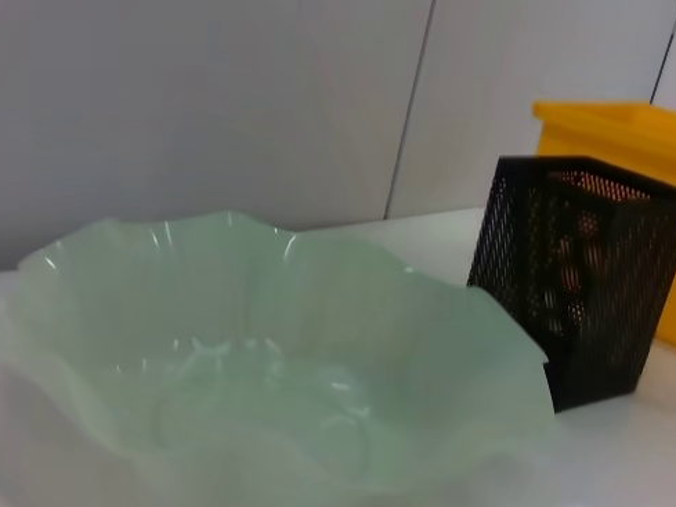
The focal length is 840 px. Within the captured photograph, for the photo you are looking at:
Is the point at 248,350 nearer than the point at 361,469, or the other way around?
the point at 361,469

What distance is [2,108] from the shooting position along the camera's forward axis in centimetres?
43.5

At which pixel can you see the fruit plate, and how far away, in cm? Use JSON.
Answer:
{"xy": [62, 292], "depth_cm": 34.7}

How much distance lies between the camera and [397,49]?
62.1 centimetres

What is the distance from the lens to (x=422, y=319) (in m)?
0.410

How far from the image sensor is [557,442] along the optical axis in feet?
1.306

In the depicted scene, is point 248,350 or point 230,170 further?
point 230,170

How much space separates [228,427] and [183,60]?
0.244 meters

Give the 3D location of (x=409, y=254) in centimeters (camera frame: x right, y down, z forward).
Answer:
(5.2, 0.1, 61.0)

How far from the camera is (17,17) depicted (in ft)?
1.386

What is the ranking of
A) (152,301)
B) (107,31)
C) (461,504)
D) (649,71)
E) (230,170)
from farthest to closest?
(649,71) → (230,170) → (107,31) → (152,301) → (461,504)

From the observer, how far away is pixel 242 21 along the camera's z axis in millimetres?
517

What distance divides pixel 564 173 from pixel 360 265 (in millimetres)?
129

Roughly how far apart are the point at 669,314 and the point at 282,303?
0.256 meters

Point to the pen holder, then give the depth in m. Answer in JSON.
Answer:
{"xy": [579, 279], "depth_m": 0.406}

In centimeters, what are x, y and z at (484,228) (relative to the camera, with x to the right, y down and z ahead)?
(7.6, -1.3, 44.6)

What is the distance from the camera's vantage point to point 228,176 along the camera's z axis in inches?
21.84

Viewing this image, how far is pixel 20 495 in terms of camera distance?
291mm

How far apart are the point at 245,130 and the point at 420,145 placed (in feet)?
0.604
